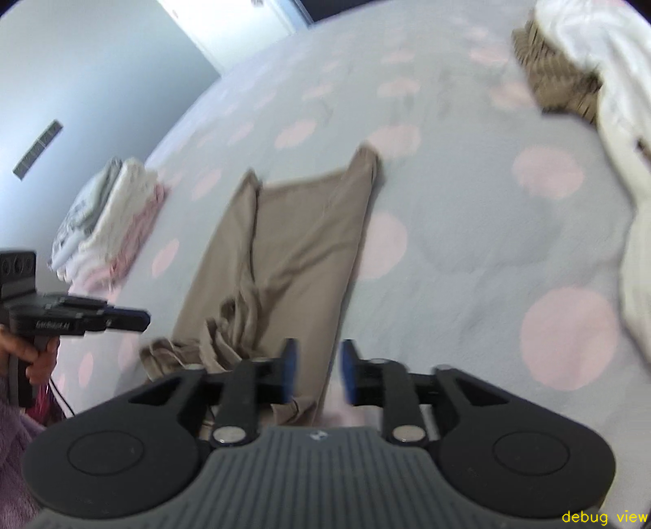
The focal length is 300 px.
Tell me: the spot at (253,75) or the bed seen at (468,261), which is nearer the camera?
The closer one is the bed seen at (468,261).
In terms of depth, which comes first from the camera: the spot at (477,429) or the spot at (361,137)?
Pretty sure it's the spot at (477,429).
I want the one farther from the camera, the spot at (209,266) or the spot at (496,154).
The farther one is the spot at (209,266).
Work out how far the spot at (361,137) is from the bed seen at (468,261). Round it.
About 23 centimetres, straight-line.
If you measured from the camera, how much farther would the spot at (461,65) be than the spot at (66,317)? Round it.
Close to 16 centimetres.
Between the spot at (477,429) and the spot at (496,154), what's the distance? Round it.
Best guess: 28 centimetres.
